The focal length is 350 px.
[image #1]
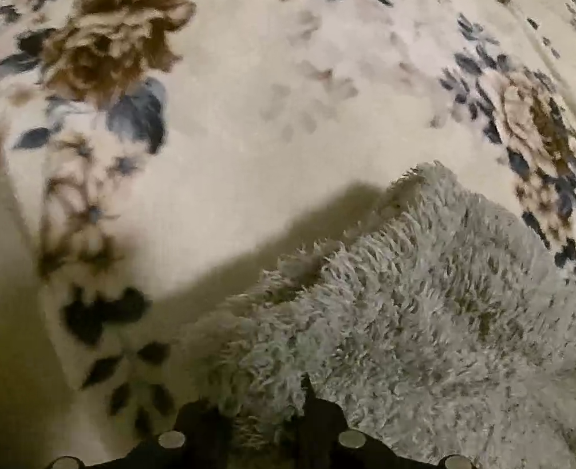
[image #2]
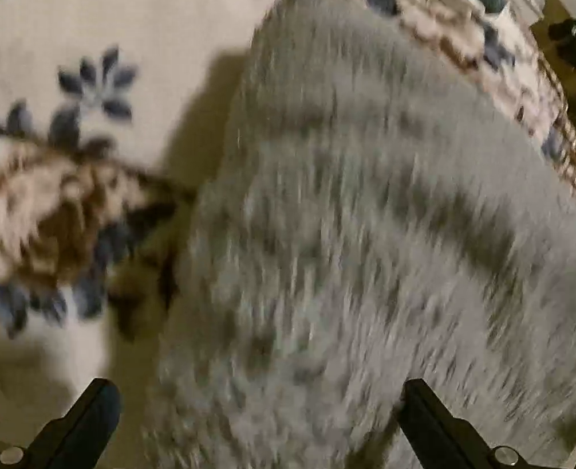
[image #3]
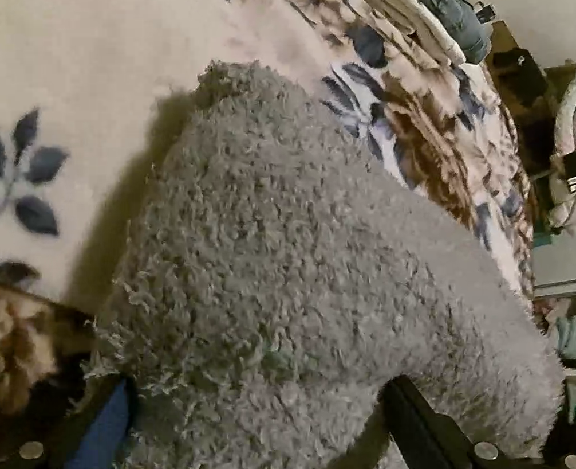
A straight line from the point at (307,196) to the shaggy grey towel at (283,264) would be 2.5 centimetres long.
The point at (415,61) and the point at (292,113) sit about 25.0 centimetres from each other.
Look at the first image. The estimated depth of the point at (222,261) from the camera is 17.2 centimetres.
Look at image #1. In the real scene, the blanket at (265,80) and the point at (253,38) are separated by 4.3 centimetres, point to point.
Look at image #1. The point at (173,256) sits 17.2 centimetres from the camera.
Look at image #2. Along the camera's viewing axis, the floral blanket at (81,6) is 16.6 centimetres out.
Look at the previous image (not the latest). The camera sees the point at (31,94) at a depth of 15.6 centimetres.
